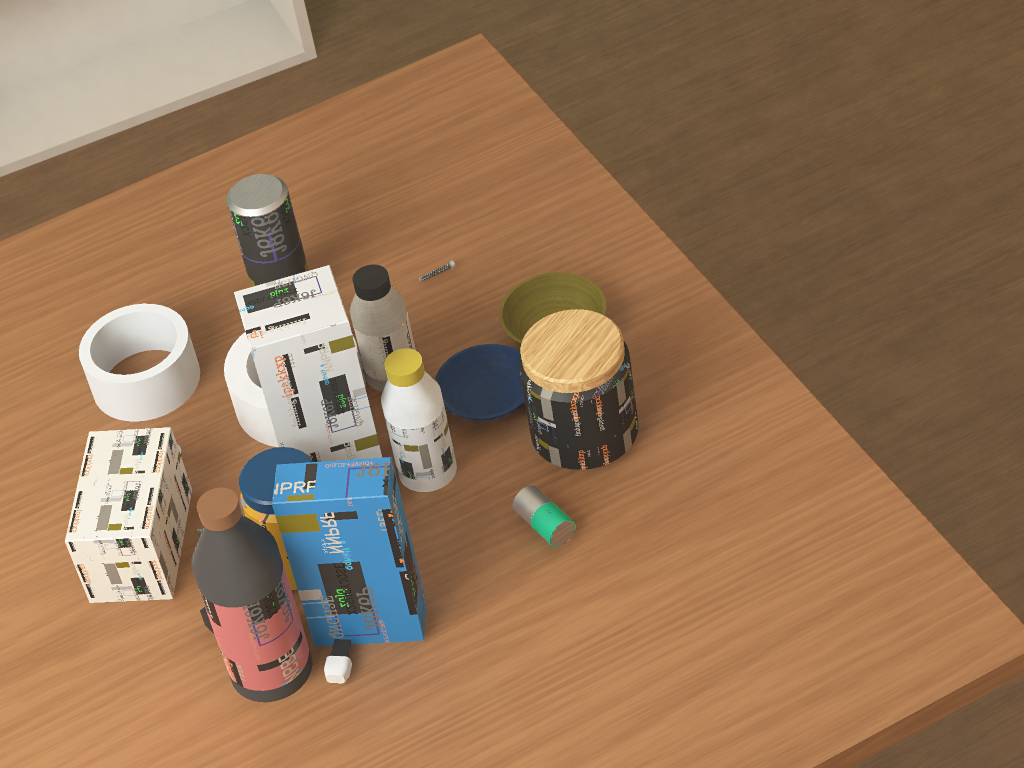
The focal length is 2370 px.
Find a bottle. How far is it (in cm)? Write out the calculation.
Location: (417, 423)
Opposite edges: (387, 426), (445, 413)
Size in the image = √((445 − 387)² + (426 − 413)²) = 59 px
True size ≈ 4.7 cm
Depth = focal length × true size / size in the image = 2370 × 4.7 / 59 = 188.8 cm
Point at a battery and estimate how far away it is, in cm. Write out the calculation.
Location: (544, 516)
Opposite edges: (519, 492), (569, 539)
Size in the image = √((569 − 519)² + (539 − 492)²) = 69 px
True size ≈ 5.6 cm
Depth = focal length × true size / size in the image = 2370 × 5.6 / 69 = 192.3 cm
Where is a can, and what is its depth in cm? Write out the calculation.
Location: (266, 229)
Opposite edges: (236, 235), (295, 218)
Size in the image = √((295 − 236)² + (235 − 218)²) = 61 px
True size ≈ 5.3 cm
Depth = focal length × true size / size in the image = 2370 × 5.3 / 61 = 205.9 cm
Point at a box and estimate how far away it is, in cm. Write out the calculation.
Location: (350, 550)
Opposite edges: (291, 566), (410, 537)
Size in the image = √((410 − 291)² + (566 − 537)²) = 122 px
True size ≈ 9.2 cm
Depth = focal length × true size / size in the image = 2370 × 9.2 / 122 = 178.7 cm
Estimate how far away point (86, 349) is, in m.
2.039
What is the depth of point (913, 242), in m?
3.257
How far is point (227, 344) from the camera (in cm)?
209.1
